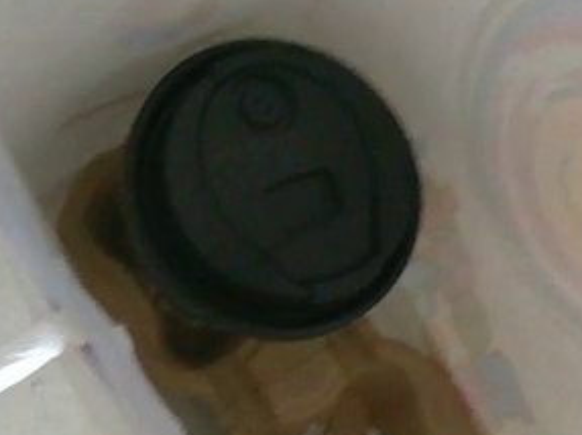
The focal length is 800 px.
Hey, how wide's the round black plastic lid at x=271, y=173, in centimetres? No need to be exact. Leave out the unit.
8
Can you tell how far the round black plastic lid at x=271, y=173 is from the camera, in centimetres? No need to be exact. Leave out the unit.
22
